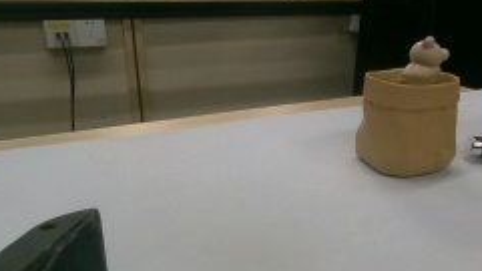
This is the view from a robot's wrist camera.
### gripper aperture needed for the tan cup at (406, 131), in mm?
75 millimetres

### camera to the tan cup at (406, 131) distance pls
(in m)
0.344 metres

